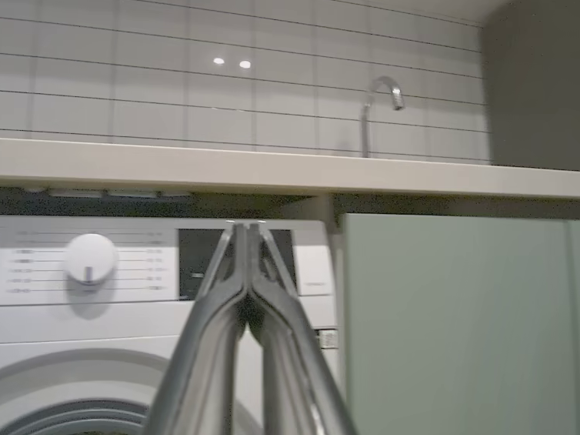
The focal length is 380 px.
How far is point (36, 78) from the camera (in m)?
0.81
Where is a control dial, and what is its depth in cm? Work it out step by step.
Position in the image: (88, 266)
Edges: (66, 251), (115, 267)
Span in pixels = √((115 - 66)² + (267 - 251)²) = 52 px
Real span ≈ 5.5 cm
Distance from the camera = focal length · real span / span in pixels = 380 · 5.5 / 52 = 40.2 cm
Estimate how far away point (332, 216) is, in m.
0.47
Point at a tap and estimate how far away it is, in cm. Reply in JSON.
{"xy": [382, 81], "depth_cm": 101.0}
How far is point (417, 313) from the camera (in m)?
0.46
